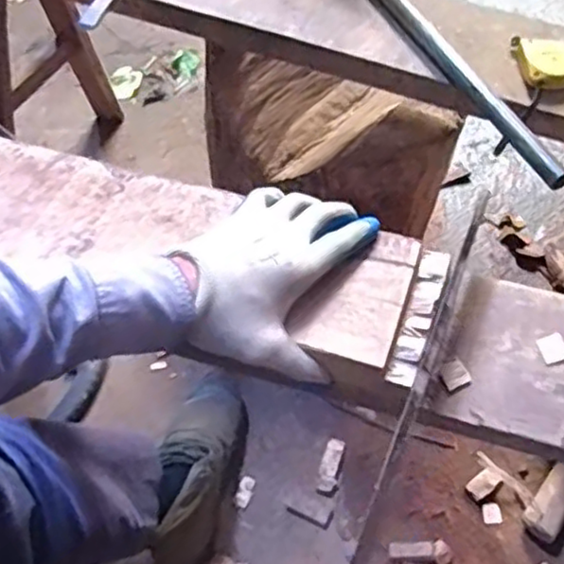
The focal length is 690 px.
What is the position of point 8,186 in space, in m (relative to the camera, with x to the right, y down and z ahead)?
(-0.225, -0.079, 0.589)

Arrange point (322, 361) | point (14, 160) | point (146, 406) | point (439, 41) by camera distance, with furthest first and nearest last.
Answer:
point (146, 406) → point (439, 41) → point (14, 160) → point (322, 361)

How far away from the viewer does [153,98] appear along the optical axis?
4.554ft

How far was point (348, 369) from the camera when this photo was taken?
0.485 metres

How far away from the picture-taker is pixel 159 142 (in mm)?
1330

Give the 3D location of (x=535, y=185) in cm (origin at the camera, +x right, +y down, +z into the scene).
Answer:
(46.4, -17.8, 122.6)

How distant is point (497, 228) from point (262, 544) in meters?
0.648

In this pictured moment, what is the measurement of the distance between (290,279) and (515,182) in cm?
88.4

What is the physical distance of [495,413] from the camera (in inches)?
19.23

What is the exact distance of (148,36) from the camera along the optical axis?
1472 mm

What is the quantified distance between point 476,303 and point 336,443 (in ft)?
1.582

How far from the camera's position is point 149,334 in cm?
44.5

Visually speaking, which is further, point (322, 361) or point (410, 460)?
point (410, 460)

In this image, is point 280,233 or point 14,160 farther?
point 14,160

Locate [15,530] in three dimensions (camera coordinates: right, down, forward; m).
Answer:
(-0.189, 0.177, 0.512)

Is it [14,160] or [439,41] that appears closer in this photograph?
[14,160]

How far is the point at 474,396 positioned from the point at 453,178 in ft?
2.747

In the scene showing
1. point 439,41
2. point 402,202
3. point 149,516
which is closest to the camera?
point 439,41

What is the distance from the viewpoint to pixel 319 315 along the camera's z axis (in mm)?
502

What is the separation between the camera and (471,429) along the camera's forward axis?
0.489m

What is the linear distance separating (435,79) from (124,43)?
3.141 ft

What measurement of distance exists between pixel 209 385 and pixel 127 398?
13.2 centimetres

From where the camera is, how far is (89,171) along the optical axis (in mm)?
594
